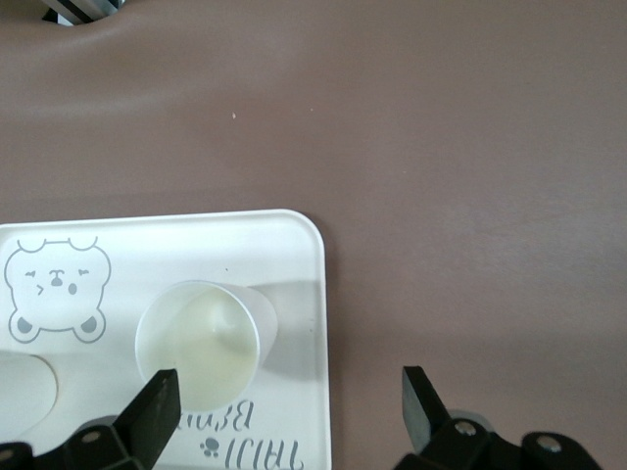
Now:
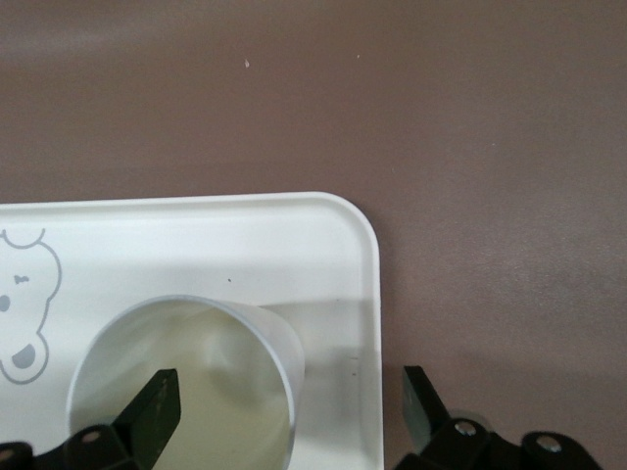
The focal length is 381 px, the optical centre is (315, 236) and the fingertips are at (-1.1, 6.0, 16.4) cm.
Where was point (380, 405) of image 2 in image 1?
[326, 349]
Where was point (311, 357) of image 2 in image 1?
[282, 319]
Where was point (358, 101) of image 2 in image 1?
[311, 142]
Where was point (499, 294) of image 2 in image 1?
[407, 275]
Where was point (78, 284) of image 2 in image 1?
[123, 274]
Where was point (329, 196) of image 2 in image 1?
[291, 212]
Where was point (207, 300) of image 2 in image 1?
[212, 283]
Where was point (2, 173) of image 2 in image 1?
[64, 197]
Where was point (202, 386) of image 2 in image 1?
[210, 340]
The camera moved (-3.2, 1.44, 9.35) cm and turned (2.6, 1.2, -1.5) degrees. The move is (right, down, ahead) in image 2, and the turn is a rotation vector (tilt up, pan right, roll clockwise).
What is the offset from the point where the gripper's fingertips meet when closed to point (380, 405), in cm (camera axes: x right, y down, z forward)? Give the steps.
Match in image 1: (326, 349)
Lens distortion: small
Corrected for the turn = (326, 349) rotated by (-2.6, -1.2, 1.5) degrees = (315, 368)
Shift in x = 315 - 380 = -65 px
Pixels from centre = 315 - 315 = 0 px
Depth = (focal length * move right - pixels from centre * move ahead) / shift = (381 * (-3.2) - 0 * 9.35) / (-65) = (-1219.2 - 0) / (-65) = -1219.2 / (-65) = 18.8 cm
Right of the camera = (x - centre x) * depth / focal length = (380 - 315) * 18.8 / 381 = 3.2 cm
Down from the camera = (y - centre y) * depth / focal length = (405 - 236) * 18.8 / 381 = 8.3 cm
From the fingertips = (right, down, depth) - fingertips = (3.2, 8.3, 18.8) - (-1.1, 6.0, 16.4) = (4.3, 2.3, 2.4) cm
Between the fingers? no
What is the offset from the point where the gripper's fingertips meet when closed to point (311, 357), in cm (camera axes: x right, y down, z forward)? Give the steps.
Match in image 1: (282, 319)
Lens distortion: small
Corrected for the turn = (282, 319) rotated by (-2.6, -1.2, 1.5) degrees = (271, 336)
Shift in x = 271 - 311 = -40 px
Pixels from centre = 271 - 315 = -44 px
Depth = (focal length * move right - pixels from centre * move ahead) / shift = (381 * (-3.2) - (-44) * 9.35) / (-40) = (-1219.2 - (-411.4)) / (-40) = -807.8 / (-40) = 20.2 cm
Right of the camera = (x - centre x) * depth / focal length = (311 - 315) * 20.2 / 381 = -0.2 cm
Down from the camera = (y - centre y) * depth / focal length = (357 - 236) * 20.2 / 381 = 6.4 cm
From the fingertips = (right, down, depth) - fingertips = (-0.2, 6.4, 20.2) - (-1.1, 6.0, 16.4) = (0.9, 0.4, 3.8) cm
Between the fingers? no
